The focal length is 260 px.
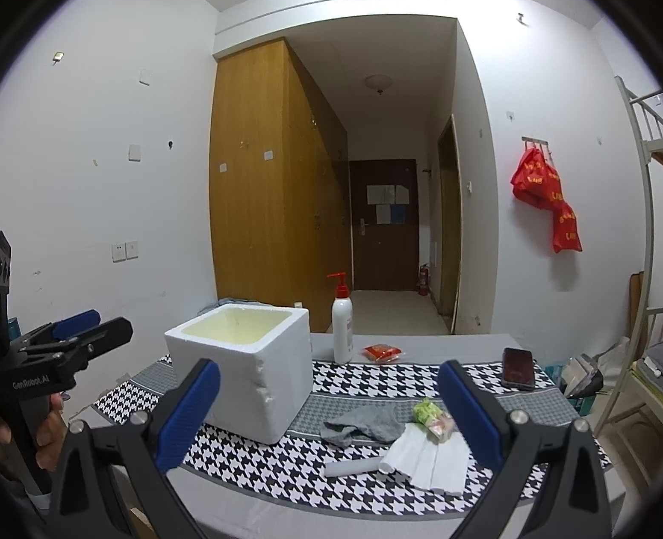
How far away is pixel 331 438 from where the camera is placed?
0.309m

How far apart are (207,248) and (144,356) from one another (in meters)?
0.891

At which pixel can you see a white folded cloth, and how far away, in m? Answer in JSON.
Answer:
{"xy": [429, 456], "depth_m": 0.271}

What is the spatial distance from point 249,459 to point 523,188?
153.9 centimetres

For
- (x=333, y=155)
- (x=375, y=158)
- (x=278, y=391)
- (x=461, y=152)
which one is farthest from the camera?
(x=375, y=158)

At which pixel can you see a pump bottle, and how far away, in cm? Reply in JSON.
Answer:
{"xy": [341, 331], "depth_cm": 54.4}

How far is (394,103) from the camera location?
2733 millimetres

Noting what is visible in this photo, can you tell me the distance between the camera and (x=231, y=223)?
1.708 meters

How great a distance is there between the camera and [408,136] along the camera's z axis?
11.935 ft

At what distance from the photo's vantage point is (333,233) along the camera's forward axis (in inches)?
115.59

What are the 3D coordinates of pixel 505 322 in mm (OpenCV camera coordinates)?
(1035, 295, 1280)

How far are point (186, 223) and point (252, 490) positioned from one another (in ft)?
5.326

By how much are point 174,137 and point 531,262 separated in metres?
2.290

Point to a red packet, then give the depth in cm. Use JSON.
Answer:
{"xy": [381, 352], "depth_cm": 55.5}

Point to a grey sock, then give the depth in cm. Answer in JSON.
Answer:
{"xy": [364, 425], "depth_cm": 34.1}

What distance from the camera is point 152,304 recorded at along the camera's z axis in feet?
3.977

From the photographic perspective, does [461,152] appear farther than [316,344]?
Yes

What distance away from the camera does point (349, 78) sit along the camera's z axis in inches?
85.38

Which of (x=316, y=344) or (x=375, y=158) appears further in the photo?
(x=375, y=158)

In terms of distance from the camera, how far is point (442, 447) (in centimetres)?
28.0

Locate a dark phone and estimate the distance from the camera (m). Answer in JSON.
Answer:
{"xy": [517, 368], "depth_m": 0.428}

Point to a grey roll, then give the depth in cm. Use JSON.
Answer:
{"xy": [351, 467], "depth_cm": 26.2}

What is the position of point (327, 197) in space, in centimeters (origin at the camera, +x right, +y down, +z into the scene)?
(-4.3, -75.6, 268.2)
